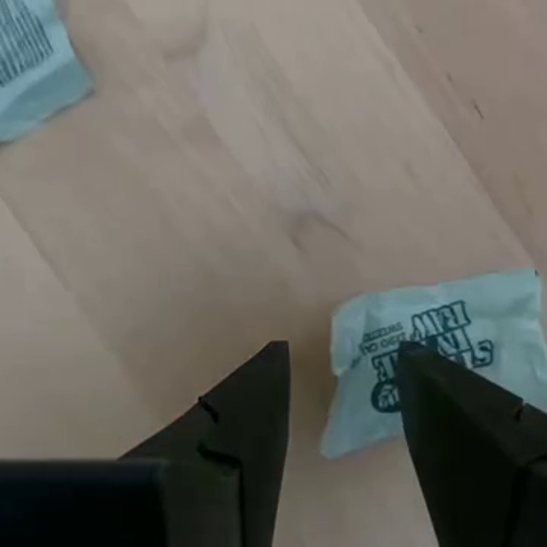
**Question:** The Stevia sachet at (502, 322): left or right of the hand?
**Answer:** right

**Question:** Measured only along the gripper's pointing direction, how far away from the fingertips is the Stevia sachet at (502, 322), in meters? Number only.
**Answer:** 0.014

